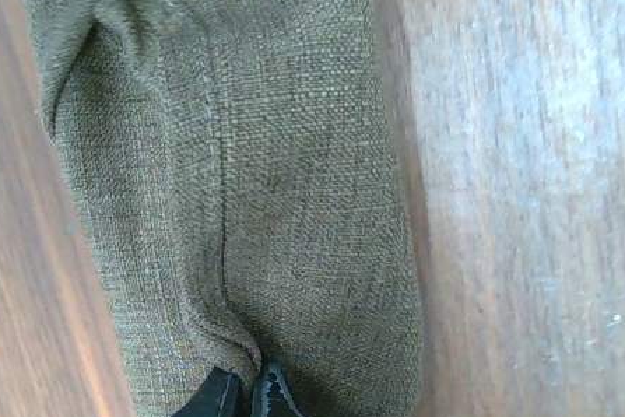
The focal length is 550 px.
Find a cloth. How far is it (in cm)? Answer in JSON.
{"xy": [213, 112], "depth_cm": 13.4}
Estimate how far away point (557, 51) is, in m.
0.123
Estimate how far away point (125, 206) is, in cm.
14.7
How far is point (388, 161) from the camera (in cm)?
13.2
